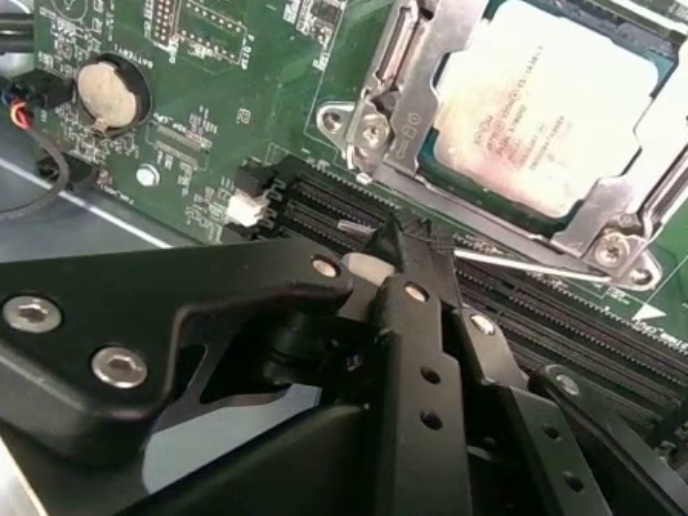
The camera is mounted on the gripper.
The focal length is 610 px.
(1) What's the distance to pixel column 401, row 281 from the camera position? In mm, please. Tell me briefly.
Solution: 121 millimeters, roughly.
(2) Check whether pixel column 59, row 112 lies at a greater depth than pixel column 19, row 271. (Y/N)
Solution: Y
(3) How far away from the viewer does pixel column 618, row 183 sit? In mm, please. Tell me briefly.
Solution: Close to 145 millimeters.
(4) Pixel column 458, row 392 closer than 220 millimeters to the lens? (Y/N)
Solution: Y
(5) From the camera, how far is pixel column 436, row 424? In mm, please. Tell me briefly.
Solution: I'd estimate 82 millimeters.
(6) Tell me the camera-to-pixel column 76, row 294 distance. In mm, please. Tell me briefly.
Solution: Looks like 77 millimeters.
